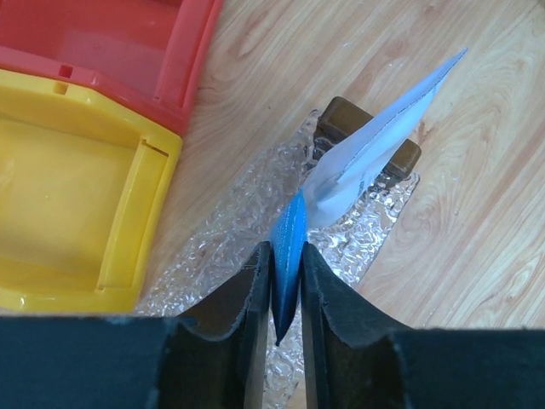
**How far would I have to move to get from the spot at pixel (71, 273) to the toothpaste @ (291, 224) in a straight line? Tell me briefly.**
Looks like 8.1 in.

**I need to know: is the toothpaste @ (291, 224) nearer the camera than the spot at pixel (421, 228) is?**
yes

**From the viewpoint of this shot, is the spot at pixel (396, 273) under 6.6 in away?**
no

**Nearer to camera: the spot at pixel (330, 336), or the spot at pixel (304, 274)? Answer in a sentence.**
The spot at pixel (330, 336) sits closer.

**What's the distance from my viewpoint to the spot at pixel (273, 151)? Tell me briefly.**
Maybe 11.2 in.

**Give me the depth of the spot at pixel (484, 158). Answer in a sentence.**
The camera is 11.3 in from the spot at pixel (484, 158).

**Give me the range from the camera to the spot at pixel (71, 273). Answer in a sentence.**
That's 10.3 in.

